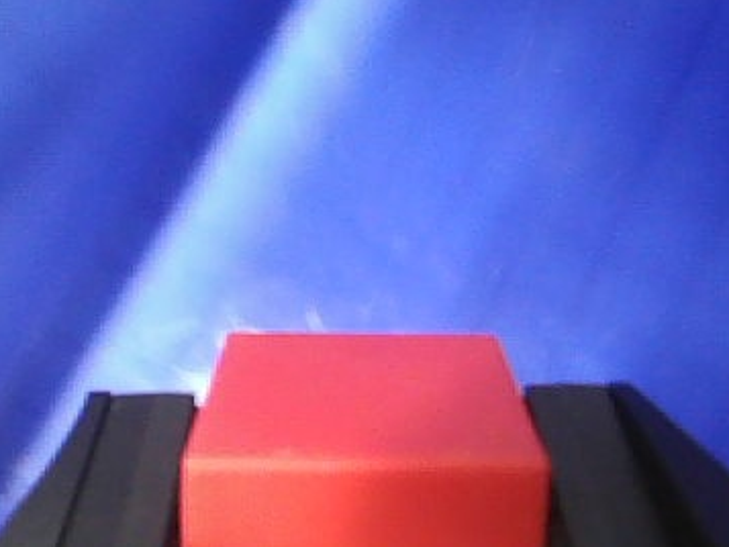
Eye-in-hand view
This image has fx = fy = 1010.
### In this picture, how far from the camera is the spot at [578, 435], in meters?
It's about 0.105 meters away.

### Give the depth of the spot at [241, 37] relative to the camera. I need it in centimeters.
Roughly 40.4 centimeters from the viewpoint.

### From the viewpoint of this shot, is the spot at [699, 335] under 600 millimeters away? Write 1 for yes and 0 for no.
1

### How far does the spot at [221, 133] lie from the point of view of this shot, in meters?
Roughly 0.397 meters.

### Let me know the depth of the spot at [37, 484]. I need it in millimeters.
It's about 98 millimeters away.

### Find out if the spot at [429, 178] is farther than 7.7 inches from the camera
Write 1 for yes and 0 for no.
1

